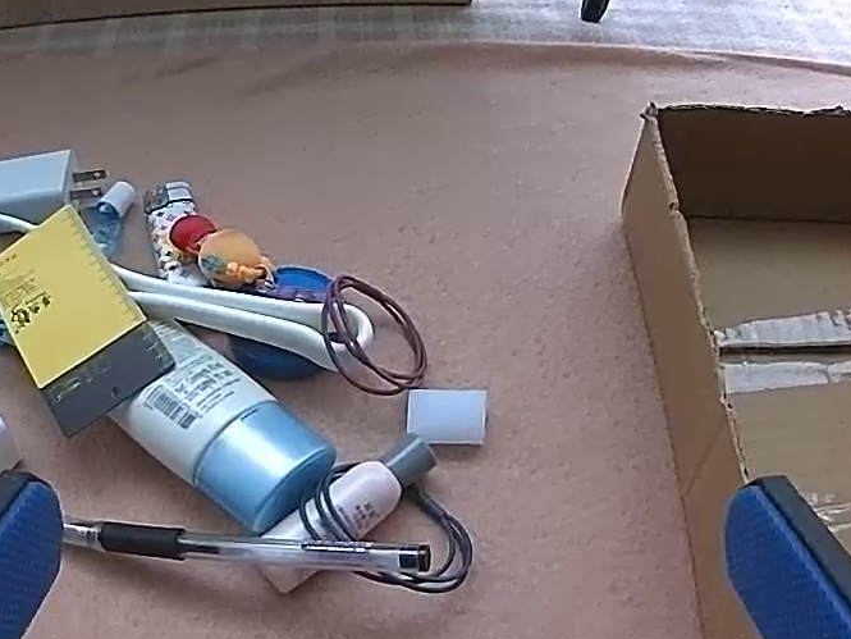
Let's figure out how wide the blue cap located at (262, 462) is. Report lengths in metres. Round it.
0.04
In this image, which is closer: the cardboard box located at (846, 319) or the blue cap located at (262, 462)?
blue cap
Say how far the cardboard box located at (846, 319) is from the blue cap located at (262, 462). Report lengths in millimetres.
261
